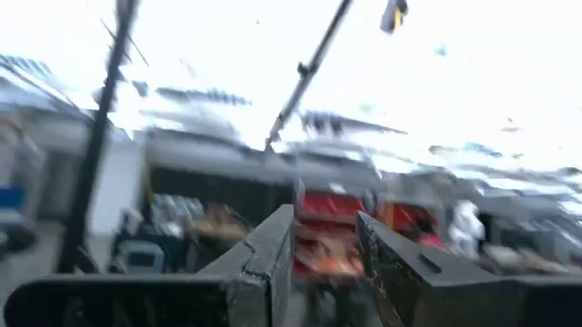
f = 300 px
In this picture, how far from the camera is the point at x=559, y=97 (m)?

3.19 m.

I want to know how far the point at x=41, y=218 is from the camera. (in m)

3.74 m.

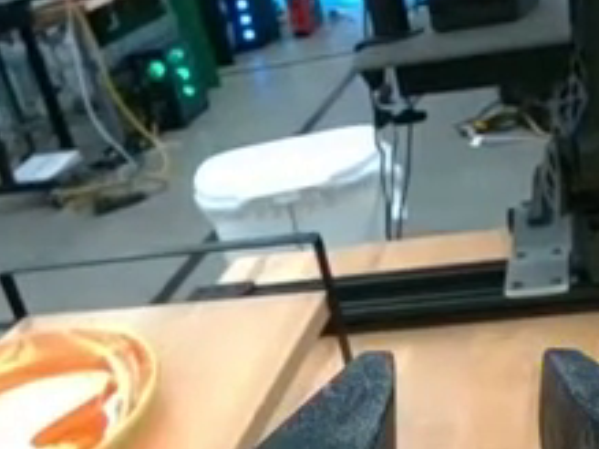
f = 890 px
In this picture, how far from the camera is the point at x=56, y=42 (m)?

4.53 m.

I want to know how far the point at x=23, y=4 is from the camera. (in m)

4.13 m.

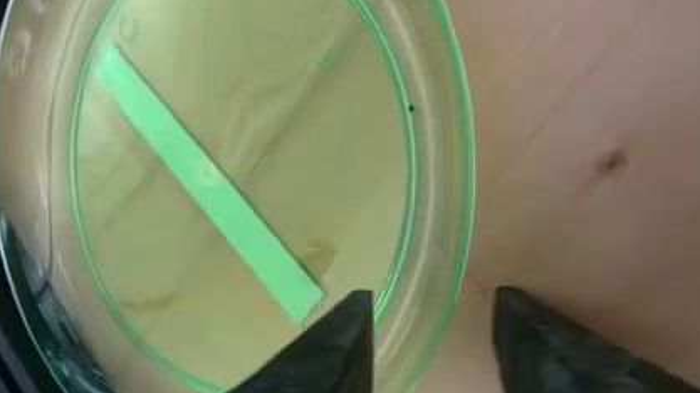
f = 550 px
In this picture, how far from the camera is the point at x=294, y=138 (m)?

0.12 m.

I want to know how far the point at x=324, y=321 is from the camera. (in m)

0.09 m.

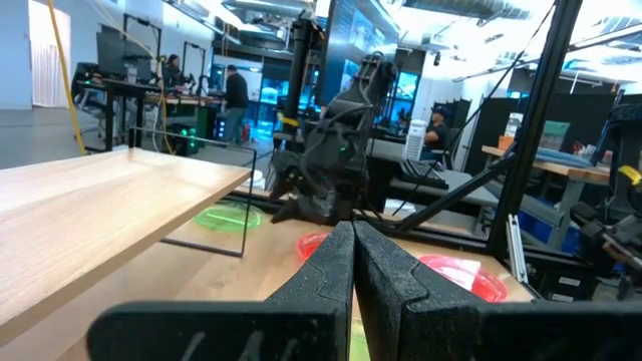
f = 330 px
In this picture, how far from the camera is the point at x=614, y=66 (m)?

4.46 m.

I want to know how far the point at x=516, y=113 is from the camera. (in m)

3.09 m.

